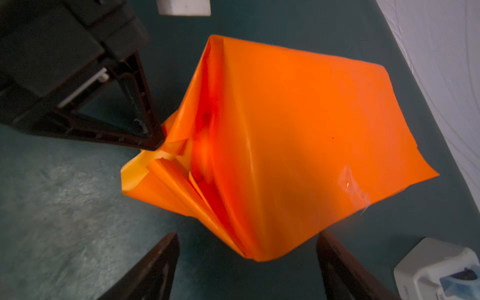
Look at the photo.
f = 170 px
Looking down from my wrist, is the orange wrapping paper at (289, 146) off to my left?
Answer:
no
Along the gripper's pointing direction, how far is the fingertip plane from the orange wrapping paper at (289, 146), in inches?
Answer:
2.1 in
